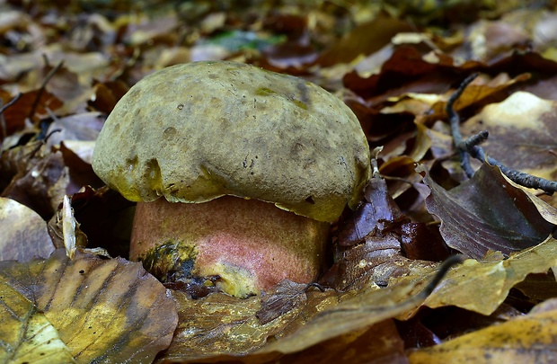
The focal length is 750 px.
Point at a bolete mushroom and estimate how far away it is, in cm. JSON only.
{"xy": [233, 172], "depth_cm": 26.7}
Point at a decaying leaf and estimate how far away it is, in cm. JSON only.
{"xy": [487, 215], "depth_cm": 30.5}
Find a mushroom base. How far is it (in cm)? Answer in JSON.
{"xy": [227, 244], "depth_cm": 29.0}
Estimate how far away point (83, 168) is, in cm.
38.2
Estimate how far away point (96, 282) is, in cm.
27.3
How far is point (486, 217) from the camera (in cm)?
30.5
